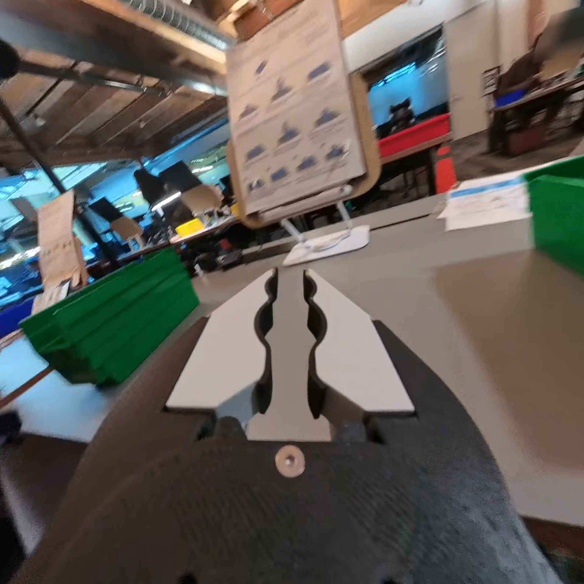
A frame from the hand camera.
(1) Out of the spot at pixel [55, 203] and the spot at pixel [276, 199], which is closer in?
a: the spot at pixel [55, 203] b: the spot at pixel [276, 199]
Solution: b: the spot at pixel [276, 199]
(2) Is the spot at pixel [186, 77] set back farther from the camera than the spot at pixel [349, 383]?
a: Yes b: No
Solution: a: Yes
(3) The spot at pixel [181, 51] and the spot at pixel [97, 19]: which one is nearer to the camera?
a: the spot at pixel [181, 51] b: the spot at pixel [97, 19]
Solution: b: the spot at pixel [97, 19]
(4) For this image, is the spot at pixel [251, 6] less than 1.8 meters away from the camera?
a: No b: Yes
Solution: a: No
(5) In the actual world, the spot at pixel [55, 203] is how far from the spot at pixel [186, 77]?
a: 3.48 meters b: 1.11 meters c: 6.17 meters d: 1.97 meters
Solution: a: 3.48 meters
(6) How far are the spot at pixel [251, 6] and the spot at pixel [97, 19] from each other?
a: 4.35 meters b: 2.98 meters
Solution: b: 2.98 meters
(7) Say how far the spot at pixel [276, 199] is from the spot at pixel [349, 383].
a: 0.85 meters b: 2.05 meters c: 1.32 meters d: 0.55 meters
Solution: d: 0.55 meters
